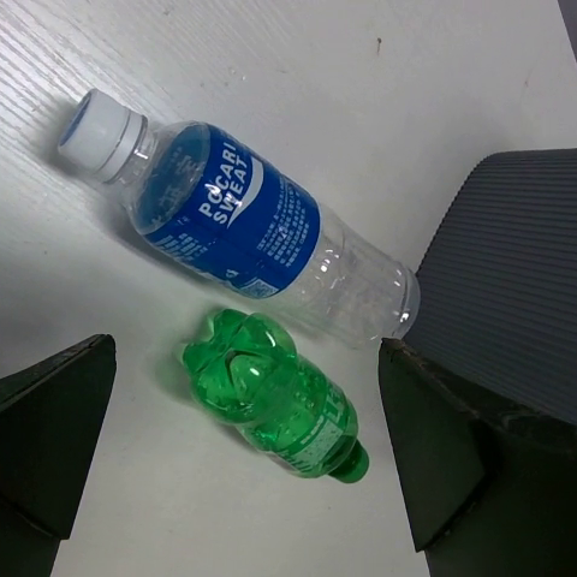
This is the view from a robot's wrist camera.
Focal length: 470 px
The blue-labelled bottle seen at x=207, y=201: how far in front of the fingers, along the direction the hand points? Tell me briefly.
Answer:
Something like 67mm.
If I wanted my jaws lined up with the blue-labelled bottle seen at x=207, y=201, how far would I slide sideways? Tell me briefly.
Answer:
17mm to the left, roughly.
How far is the green bottle seen at x=250, y=378 from where the fingertips are? Tell me briefly.
Answer:
Approximately 95mm.
